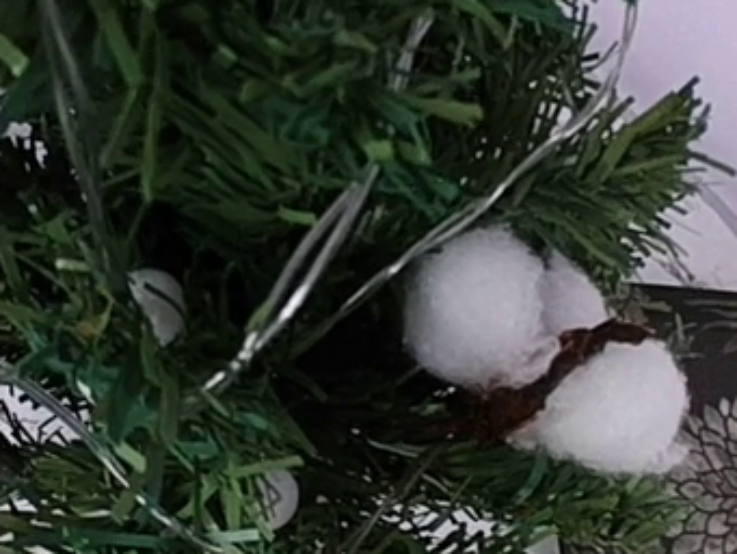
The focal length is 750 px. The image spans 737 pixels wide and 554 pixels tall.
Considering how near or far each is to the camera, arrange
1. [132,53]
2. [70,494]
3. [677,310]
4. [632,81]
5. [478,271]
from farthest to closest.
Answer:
[632,81]
[677,310]
[478,271]
[70,494]
[132,53]

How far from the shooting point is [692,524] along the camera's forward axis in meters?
0.381

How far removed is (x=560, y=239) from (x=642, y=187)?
2.2 cm

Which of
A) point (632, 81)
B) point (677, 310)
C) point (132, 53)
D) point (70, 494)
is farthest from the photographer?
point (632, 81)

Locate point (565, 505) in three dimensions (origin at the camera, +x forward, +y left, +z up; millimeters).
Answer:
(154, -43, -50)

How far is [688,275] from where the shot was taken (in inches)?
19.33

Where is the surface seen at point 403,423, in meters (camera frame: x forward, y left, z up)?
(0.170, -0.008, -0.034)

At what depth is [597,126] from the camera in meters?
0.141

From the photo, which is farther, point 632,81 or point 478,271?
point 632,81

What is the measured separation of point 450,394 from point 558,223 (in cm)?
4.9

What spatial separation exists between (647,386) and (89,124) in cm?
12.8

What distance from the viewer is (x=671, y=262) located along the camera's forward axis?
0.496 metres

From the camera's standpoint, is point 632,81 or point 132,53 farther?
point 632,81

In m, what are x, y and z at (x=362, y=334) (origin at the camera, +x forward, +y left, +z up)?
(0.169, 0.001, -0.013)

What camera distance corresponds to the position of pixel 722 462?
40.6 centimetres

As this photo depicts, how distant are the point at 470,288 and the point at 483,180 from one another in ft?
0.075

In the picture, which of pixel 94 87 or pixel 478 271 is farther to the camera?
pixel 478 271

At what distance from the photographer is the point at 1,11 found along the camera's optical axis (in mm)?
54

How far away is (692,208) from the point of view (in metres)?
0.528

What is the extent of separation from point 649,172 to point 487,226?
3.6 centimetres

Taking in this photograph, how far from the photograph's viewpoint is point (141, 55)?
6.6cm

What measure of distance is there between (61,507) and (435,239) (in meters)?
0.086

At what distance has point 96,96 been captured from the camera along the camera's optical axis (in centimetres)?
6.6
